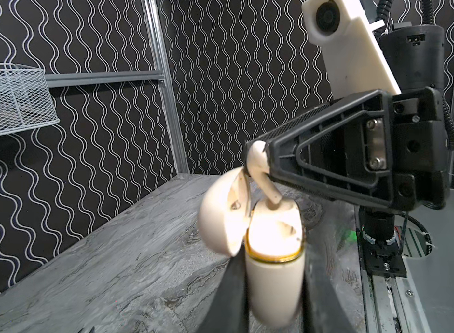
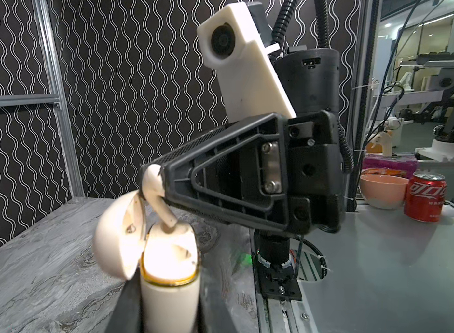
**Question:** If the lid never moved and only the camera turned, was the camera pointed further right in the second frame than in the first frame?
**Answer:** Yes.

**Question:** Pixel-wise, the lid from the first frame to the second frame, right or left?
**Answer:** Left.

